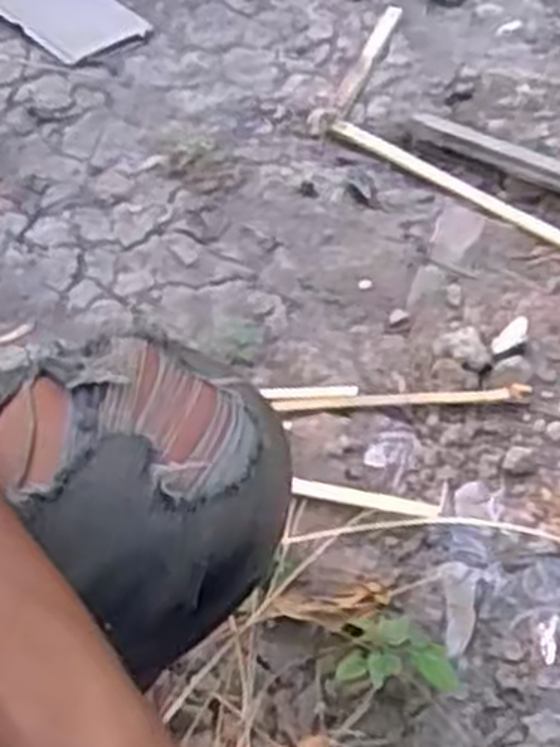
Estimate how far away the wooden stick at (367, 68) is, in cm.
125.6
